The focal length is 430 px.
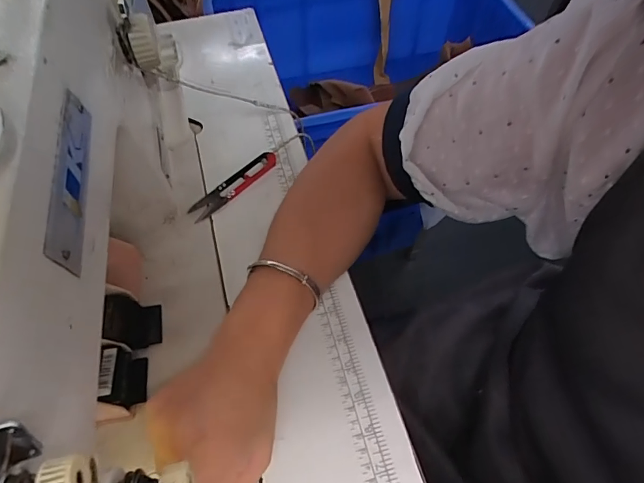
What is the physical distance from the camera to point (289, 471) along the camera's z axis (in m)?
0.307

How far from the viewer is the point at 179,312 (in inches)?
14.55

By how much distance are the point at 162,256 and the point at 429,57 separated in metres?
0.712

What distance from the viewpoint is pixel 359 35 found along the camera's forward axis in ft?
2.858

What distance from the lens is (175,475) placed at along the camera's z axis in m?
0.192

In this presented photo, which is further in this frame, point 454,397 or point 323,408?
point 454,397

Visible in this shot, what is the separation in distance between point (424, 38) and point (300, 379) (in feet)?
2.461

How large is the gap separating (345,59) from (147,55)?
647mm

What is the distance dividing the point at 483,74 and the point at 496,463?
1.178ft

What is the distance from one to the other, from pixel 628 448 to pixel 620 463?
0.019 metres

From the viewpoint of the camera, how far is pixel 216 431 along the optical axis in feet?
0.841

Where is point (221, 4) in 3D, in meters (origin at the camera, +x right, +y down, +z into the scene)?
(-0.184, -0.433, 0.783)

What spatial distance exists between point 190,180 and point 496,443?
16.31 inches

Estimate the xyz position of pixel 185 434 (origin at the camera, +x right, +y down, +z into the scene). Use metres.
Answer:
(-0.080, 0.114, 0.252)

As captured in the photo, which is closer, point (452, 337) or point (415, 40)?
point (452, 337)

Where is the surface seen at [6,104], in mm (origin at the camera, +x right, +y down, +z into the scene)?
(-139, -61, 188)

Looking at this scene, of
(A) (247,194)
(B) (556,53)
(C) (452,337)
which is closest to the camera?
(B) (556,53)

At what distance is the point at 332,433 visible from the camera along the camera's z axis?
0.320m

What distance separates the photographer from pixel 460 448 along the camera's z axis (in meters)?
0.433

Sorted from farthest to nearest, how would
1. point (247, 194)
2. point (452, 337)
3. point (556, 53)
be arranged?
point (452, 337) → point (247, 194) → point (556, 53)

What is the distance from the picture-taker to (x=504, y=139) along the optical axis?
0.299 meters

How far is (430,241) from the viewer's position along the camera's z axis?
1051mm
